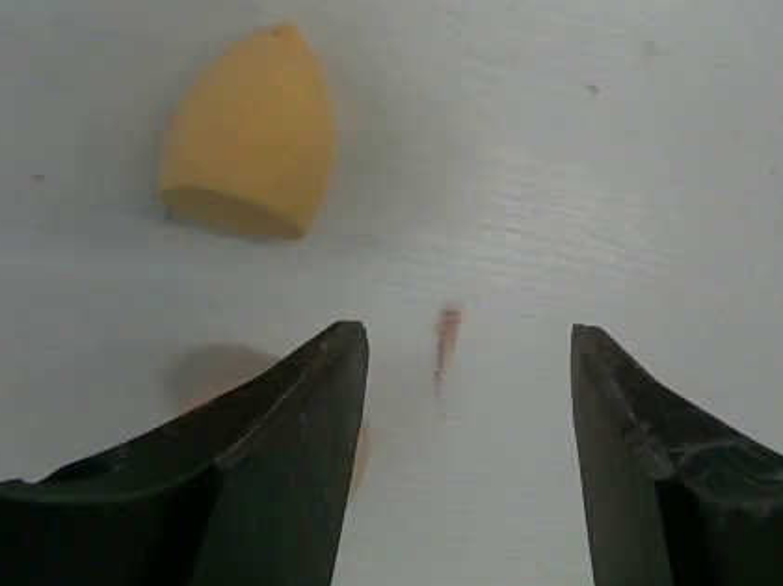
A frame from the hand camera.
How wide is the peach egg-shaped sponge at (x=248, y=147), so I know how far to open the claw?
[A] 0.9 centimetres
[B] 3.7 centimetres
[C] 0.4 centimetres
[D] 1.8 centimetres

B

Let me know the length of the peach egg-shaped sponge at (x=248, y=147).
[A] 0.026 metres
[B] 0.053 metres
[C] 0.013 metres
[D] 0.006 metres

B

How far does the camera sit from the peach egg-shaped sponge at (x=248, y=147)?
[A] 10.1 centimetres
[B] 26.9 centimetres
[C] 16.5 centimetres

C

